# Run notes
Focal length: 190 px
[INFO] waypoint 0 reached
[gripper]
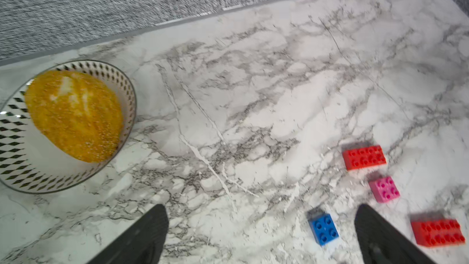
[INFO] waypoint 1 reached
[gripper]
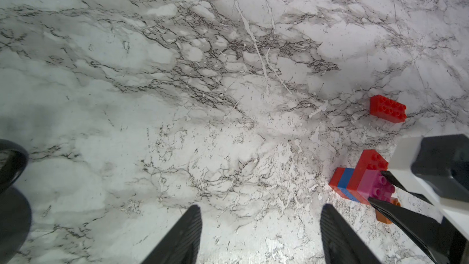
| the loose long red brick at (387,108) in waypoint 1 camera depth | 34.1 cm |
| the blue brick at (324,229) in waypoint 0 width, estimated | 3.3 cm |
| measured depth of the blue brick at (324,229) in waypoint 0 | 28.4 cm |
